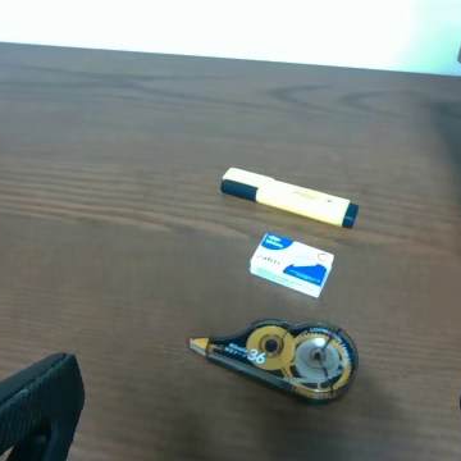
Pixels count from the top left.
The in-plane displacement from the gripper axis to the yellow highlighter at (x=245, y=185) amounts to 2 cm to the left and 5 cm down.
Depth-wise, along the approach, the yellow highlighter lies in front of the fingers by 26 cm.
